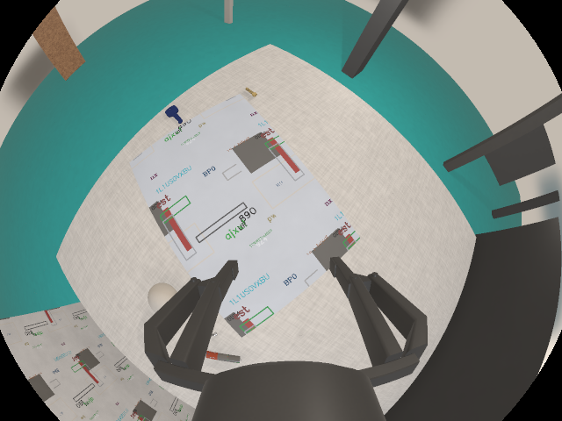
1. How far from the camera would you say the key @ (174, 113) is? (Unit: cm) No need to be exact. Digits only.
24
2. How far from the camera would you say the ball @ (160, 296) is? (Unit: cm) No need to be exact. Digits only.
16
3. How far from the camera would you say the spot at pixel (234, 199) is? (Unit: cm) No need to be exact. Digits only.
23
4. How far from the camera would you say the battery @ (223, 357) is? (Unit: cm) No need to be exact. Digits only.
18
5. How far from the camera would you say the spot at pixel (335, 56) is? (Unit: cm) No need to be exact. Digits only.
123
